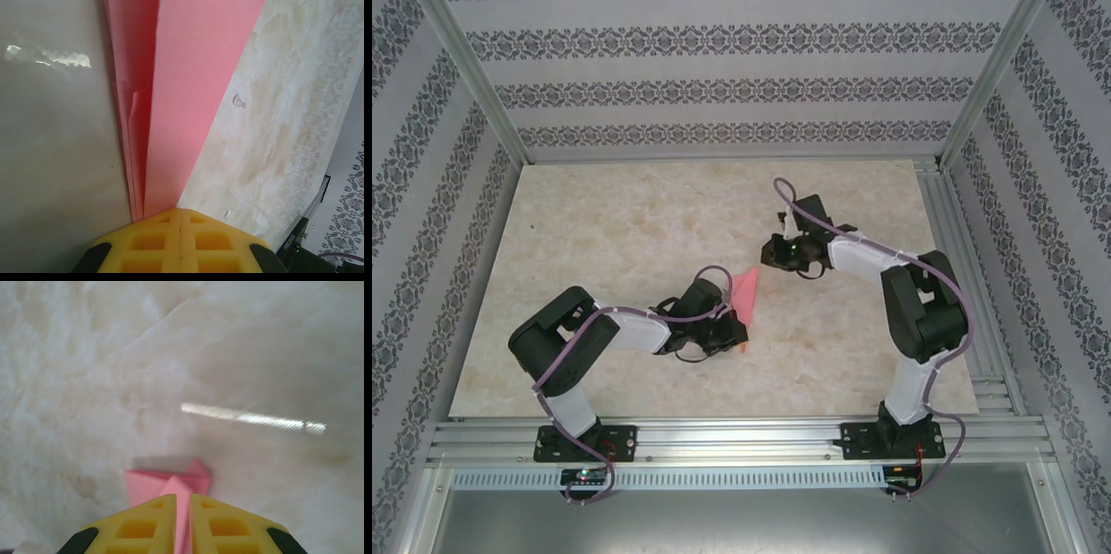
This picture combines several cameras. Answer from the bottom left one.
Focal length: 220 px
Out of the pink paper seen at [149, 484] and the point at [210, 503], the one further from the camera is the pink paper seen at [149, 484].
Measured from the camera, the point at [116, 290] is 19.0cm away.
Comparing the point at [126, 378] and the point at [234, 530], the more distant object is the point at [126, 378].
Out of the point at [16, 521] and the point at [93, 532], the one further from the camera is the point at [16, 521].
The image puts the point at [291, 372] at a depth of 11.9cm.
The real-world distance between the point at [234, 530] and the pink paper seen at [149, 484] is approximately 10.1cm.
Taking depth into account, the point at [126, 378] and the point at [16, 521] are 31.6cm apart.
